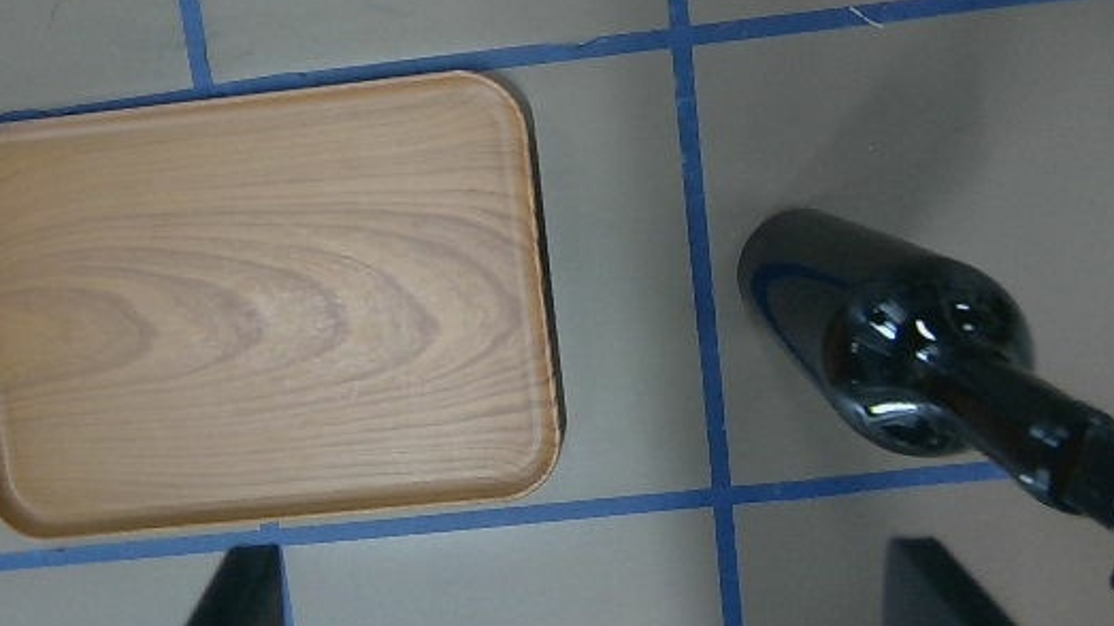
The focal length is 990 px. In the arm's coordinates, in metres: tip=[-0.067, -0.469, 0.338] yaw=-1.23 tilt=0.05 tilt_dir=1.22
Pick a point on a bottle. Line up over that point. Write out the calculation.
Bottle: pixel (891, 337)
Going straight down, the gripper lands at: (556, 267)
Gap right in the image ~ 0.111 m
Gap up in the image ~ -0.002 m
Image right, in the arm's axes = (cos(yaw), sin(yaw)) = (cos(-1.23), sin(-1.23)) = (0.334, -0.942)
Image up, in the arm's axes = (-sin(yaw), cos(yaw)) = (0.942, 0.334)
Move = gap right * image right + gap up * image up = 0.111 * (0.334, -0.942) + (-0.002) * (0.942, 0.334) = (0.035, -0.105) m
New position = tip + move = (-0.067, -0.469) + (0.035, -0.105) = (-0.032, -0.574) m
Distance to move = sqrt(0.035**2 + (-0.105)**2) = 0.111 m
Lined up before moving (within 0.02 m)? 0.111 >= 0.02, so no
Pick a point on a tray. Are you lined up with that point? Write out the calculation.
Tray: pixel (250, 305)
Going straight down, the gripper lands at: (556, 267)
Gap right in the image ~ -0.161 m
Gap up in the image ~ -0.017 m
Image right, in the arm's axes = (cos(yaw), sin(yaw)) = (cos(-1.23), sin(-1.23)) = (0.334, -0.942)
Image up, in the arm's axes = (-sin(yaw), cos(yaw)) = (0.942, 0.334)
Move = gap right * image right + gap up * image up = -0.161 * (0.334, -0.942) + (-0.017) * (0.942, 0.334) = (-0.070, 0.146) m
New position = tip + move = (-0.067, -0.469) + (-0.070, 0.146) = (-0.137, -0.323) m
Distance to move = sqrt((-0.070)**2 + 0.146**2) = 0.162 m
Lined up (within 0.02 m)? 0.162 >= 0.02, so no
